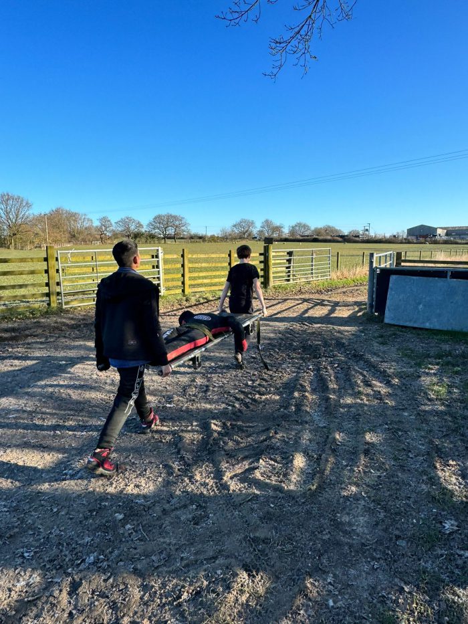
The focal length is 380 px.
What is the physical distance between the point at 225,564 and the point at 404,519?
1184 mm

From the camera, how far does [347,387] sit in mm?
4758

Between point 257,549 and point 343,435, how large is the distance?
1.58 meters

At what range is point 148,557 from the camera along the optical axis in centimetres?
215

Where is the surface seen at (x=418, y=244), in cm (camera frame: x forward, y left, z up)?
(6412, -3116, 1142)

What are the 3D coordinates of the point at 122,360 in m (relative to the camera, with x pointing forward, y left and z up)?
(2.92, 0.86, -0.37)

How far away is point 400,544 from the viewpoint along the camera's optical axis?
2.22m

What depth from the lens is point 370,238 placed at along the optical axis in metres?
76.5

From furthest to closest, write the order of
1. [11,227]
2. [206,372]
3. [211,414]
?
[11,227]
[206,372]
[211,414]

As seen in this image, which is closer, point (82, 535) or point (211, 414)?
point (82, 535)

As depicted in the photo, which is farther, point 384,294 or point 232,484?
point 384,294

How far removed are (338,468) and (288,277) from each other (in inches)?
572

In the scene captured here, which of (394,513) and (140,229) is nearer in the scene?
(394,513)

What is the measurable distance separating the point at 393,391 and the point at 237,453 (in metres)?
2.33

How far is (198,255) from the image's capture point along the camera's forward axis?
13.5m

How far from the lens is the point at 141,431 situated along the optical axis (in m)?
3.62

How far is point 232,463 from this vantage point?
309 cm

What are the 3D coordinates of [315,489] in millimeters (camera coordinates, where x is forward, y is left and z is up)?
(2715, -587, -1274)

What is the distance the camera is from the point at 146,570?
206 cm

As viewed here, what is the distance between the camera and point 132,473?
2.96 meters

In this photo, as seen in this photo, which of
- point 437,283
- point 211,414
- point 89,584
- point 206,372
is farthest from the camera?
point 437,283

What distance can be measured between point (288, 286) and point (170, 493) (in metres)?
13.7

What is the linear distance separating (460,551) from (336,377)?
304 cm
